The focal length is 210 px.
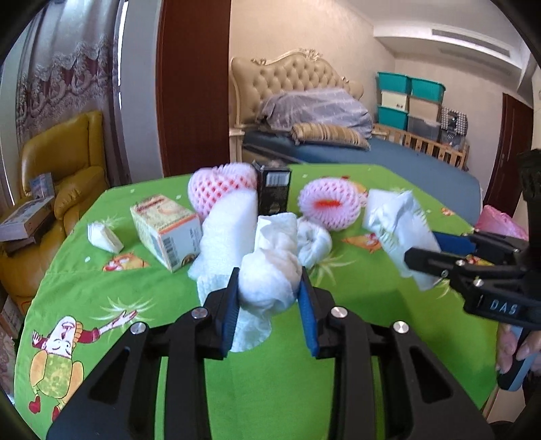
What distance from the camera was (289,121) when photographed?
1569 millimetres

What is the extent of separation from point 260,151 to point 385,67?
3.38 m

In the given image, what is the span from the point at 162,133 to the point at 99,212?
1.359 ft

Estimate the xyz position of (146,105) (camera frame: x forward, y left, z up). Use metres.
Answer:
(1.046, 0.822, 0.773)

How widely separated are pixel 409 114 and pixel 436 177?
226.1cm

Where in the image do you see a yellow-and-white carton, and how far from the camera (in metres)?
(167, 230), 0.190 metres

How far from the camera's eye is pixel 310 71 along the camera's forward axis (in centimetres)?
189.4

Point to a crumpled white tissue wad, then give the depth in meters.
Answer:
[268, 277], 0.100 meters

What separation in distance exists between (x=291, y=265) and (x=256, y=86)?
207.6 cm

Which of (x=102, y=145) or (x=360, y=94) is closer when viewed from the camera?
(x=102, y=145)

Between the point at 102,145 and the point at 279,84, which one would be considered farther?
the point at 279,84

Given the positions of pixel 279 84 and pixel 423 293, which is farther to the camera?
pixel 279 84

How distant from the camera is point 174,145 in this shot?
655 millimetres

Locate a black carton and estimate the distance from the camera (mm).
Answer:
[273, 191], 249 mm

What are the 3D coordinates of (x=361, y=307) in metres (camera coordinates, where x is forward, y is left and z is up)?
(0.175, -0.088, -0.081)

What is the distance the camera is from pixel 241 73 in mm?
1542

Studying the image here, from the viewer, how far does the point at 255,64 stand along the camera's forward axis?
1.61 meters

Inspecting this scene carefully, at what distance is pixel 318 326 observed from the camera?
71 mm

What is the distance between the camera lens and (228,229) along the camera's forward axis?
0.507 feet

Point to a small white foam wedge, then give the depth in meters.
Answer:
[102, 235], 0.206 meters

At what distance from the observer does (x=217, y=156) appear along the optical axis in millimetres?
767
